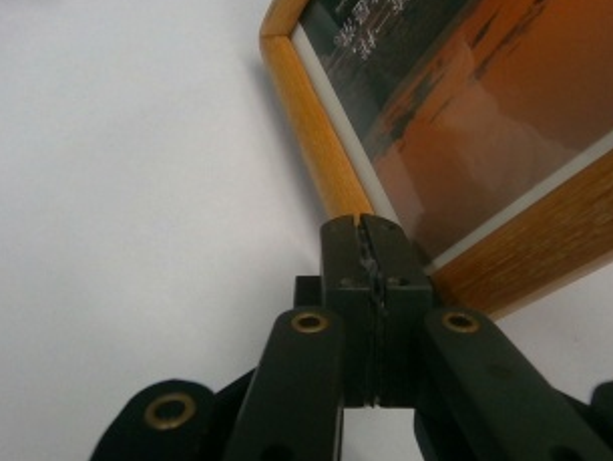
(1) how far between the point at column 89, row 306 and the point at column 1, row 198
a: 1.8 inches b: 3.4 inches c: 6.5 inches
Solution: a: 1.8 inches
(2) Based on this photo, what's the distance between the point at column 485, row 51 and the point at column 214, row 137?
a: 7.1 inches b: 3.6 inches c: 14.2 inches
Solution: b: 3.6 inches
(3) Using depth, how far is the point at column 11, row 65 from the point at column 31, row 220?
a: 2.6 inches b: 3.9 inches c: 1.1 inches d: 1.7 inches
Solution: a: 2.6 inches
